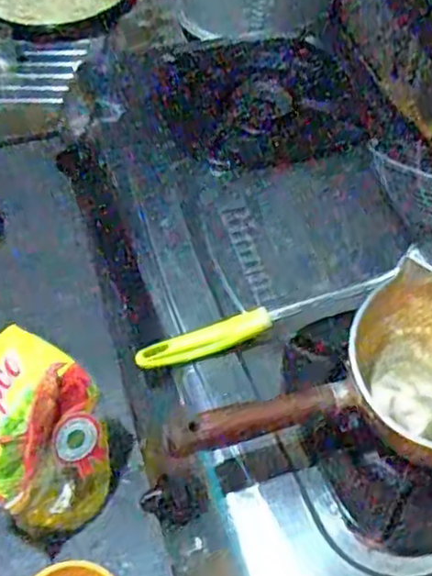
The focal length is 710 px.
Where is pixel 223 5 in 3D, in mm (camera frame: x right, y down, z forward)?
(11, -409, 1044)

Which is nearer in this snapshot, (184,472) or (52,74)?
(184,472)

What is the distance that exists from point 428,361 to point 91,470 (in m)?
0.299

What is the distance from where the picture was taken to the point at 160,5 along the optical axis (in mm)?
1114

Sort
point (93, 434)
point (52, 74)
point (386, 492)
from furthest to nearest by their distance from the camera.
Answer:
point (52, 74) → point (93, 434) → point (386, 492)

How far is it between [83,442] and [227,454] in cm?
13.7

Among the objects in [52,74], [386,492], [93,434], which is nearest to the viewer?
[386,492]

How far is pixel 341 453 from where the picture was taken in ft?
1.735

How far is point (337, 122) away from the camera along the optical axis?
0.745m

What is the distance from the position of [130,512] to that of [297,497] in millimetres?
175

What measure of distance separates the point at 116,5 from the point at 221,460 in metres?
0.803

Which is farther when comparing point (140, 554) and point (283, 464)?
point (140, 554)

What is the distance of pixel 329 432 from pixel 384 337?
10.9 centimetres

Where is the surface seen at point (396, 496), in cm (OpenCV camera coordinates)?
(13.4, 15.6, 52.1)

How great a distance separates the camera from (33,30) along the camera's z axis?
1.054 metres

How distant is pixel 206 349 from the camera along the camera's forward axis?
592 millimetres

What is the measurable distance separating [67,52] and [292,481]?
31.21 inches

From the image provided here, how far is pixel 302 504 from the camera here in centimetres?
53.1

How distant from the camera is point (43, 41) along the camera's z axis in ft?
3.483

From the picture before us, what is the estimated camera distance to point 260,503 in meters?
0.535

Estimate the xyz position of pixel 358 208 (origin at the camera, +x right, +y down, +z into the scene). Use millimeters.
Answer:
(150, -83, 748)

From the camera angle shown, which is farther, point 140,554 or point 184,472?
point 140,554

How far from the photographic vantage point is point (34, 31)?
1.053 m
